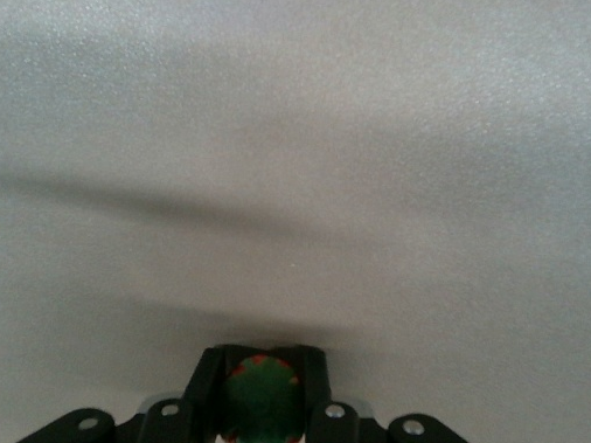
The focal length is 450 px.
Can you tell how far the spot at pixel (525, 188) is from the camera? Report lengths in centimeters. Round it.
Maybe 14 cm.

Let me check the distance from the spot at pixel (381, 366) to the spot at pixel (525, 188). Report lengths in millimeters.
It comes to 73 mm.

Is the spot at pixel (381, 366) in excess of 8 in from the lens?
no

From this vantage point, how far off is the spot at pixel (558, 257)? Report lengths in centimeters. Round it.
About 14 cm.

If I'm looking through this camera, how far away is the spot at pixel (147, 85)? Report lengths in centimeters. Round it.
13 cm.

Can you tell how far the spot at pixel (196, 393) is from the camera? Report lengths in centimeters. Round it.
Somewhere near 13 cm.

